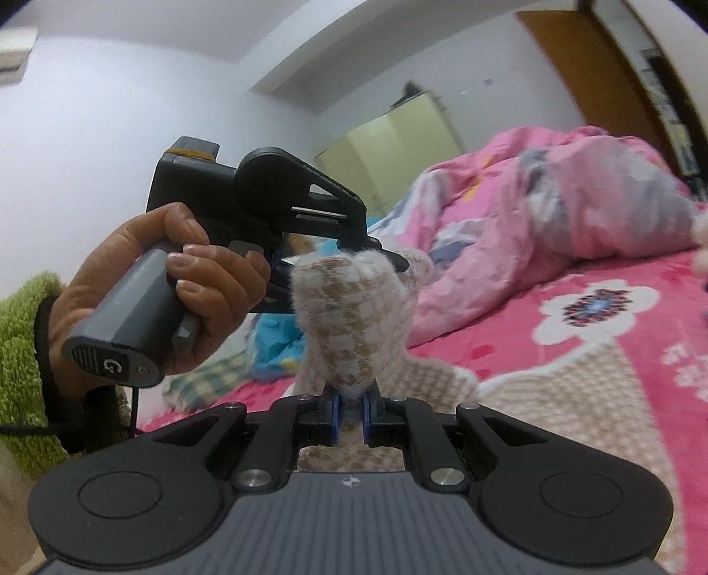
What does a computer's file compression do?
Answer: File compression encodes data so that it takes up less storage space.
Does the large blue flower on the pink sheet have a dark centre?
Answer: The large flower does have a dark centre, but its petals are white, not blue.
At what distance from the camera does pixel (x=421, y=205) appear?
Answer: Roughly 86 cm from the viewpoint.
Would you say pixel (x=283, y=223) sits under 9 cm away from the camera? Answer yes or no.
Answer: no
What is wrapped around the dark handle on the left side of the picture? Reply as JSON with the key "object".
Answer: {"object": "human hand"}
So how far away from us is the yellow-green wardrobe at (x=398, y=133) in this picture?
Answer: Estimated at 205 cm.
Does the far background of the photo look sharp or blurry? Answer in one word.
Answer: Blurry
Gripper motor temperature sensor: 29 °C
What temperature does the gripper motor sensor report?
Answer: The gripper motor sensor reports 29 °C.
